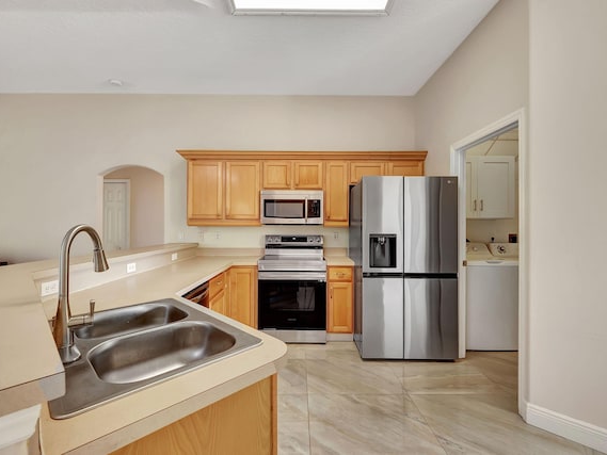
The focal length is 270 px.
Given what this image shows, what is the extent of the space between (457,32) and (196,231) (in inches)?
144

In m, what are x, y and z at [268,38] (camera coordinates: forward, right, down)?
(2.54, -0.33, -1.74)

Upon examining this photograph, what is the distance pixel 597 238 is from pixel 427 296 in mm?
1344

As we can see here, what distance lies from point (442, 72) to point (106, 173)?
15.1 feet

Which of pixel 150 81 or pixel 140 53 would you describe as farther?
pixel 150 81

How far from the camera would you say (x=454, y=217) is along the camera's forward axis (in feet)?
8.75

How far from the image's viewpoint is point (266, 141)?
3876 mm

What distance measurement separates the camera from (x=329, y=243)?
383 cm

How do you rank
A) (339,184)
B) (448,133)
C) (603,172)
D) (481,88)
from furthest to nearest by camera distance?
(339,184) → (448,133) → (481,88) → (603,172)

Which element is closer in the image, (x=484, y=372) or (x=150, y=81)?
(x=484, y=372)

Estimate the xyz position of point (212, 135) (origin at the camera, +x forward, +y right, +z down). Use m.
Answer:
(3.86, -1.28, -1.29)

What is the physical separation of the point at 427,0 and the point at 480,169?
2.04m

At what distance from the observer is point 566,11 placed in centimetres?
169

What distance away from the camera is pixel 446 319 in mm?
2676

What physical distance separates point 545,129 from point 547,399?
5.75ft

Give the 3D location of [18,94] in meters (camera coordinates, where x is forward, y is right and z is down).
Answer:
(3.78, -3.98, -1.86)

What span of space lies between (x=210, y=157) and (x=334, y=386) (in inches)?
114

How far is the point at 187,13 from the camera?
2.22 m

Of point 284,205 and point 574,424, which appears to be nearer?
point 574,424

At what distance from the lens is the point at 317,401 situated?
2.08 m

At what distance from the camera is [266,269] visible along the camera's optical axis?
3.10 m

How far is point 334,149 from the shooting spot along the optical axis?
3902 millimetres

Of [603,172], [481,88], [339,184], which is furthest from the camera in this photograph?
[339,184]
